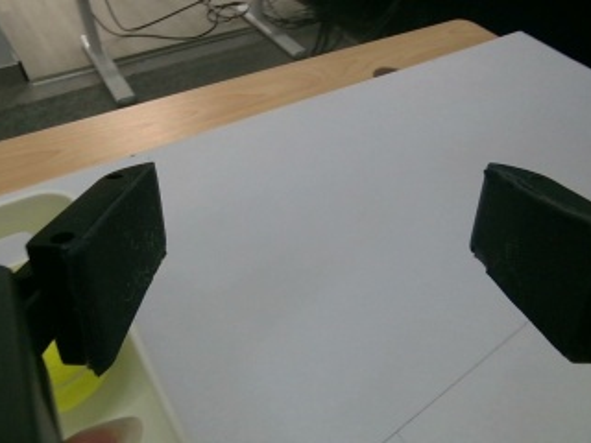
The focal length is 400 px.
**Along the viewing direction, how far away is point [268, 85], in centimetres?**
49.9 centimetres

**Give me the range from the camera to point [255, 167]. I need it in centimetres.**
36.8 centimetres

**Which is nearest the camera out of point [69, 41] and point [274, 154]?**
point [274, 154]

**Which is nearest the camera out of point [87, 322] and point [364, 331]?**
point [87, 322]

